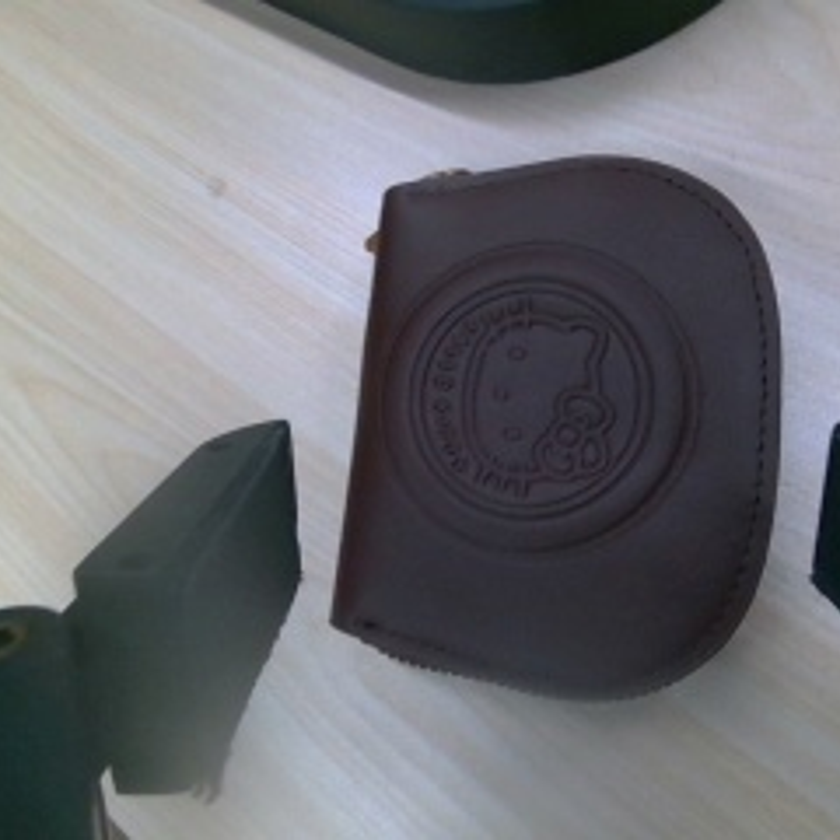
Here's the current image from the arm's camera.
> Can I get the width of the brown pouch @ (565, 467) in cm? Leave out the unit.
8.3
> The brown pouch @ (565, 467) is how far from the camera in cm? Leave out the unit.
14.7
